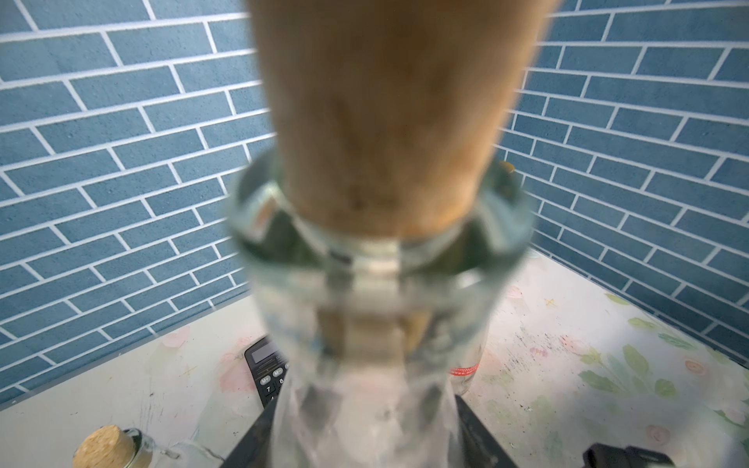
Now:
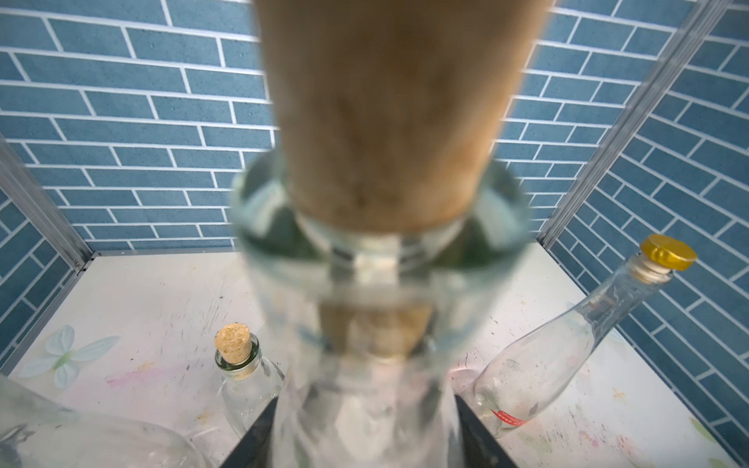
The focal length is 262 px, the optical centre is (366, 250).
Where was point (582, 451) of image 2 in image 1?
[537, 366]
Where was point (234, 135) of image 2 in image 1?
[99, 220]
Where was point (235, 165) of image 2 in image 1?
[115, 250]
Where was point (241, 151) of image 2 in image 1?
[116, 233]
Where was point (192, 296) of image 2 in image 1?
[115, 409]
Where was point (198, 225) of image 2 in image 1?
[100, 329]
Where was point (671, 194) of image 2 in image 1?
[524, 122]
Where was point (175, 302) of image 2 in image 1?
[96, 425]
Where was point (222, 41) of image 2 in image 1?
[38, 129]
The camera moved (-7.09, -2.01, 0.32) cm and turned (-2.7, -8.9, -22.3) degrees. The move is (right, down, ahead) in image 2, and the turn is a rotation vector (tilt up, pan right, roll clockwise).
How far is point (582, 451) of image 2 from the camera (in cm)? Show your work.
In image 1: (537, 366)
Lens distortion: small, but non-square pixels can throw off triangulation
Depth ≈ 40.7 cm
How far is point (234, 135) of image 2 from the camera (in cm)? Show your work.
In image 1: (99, 220)
Lens distortion: small
Corrected for the turn = (99, 220) rotated by (2.7, 8.9, 22.3) degrees = (196, 131)
Shift in x = 196 − 234 = -38 px
Pixels from centre = 196 − 366 = -170 px
Depth = (focal length × move right − pixels from centre × move ahead) ÷ shift = (262 × (-7.09) − (-170) × 0.32) ÷ (-38) = (-1857.58 − (-54.4)) ÷ (-38) = -1803.18 ÷ (-38) = 47.5 cm
